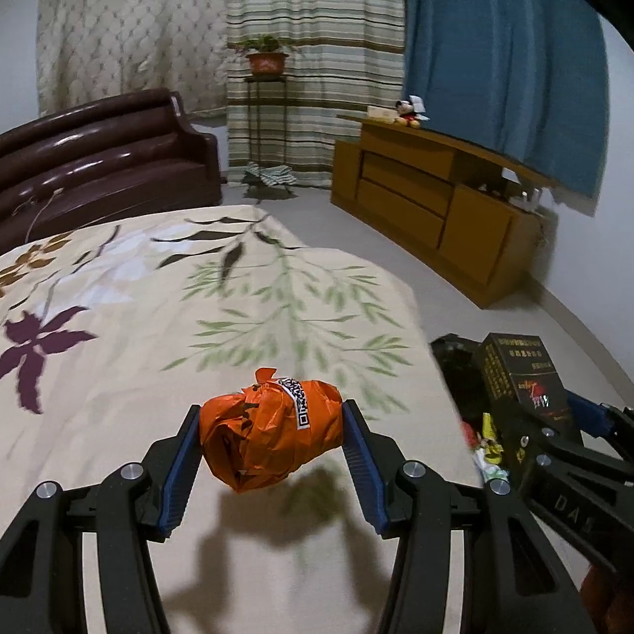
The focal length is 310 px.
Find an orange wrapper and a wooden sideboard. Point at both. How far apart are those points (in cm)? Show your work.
Orange wrapper: at (260, 433), depth ~ 9.3 cm
Wooden sideboard: at (413, 183), depth ~ 130.3 cm
Gap across the image ~ 108.1 cm
Depth gap = 130.3 - 9.3 = 121.0 cm
Straight-line distance = sqrt(gap across the image**2 + depth gap**2) = sqrt(108.1**2 + 121.0**2) = 162.3 cm
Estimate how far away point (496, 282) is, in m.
1.111
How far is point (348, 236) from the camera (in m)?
1.656
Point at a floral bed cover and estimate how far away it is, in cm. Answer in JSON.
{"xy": [77, 352], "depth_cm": 20.4}
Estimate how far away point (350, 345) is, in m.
0.211
